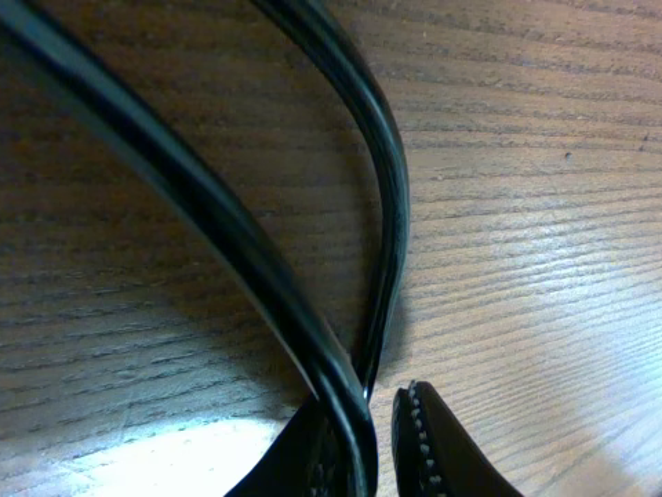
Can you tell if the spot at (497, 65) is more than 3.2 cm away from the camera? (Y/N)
Y
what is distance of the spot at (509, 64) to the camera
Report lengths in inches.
Roughly 2.9 in from the viewpoint.
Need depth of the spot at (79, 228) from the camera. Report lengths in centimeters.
About 5.9 cm from the camera.
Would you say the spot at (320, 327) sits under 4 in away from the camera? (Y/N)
Y
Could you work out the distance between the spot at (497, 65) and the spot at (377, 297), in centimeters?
~4.7 cm
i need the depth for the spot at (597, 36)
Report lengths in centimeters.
Approximately 7.8 cm.
